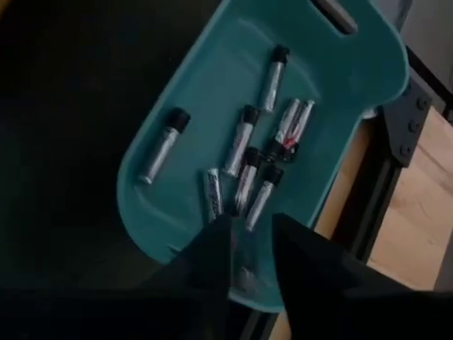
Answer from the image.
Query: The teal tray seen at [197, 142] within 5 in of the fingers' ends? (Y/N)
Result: Y
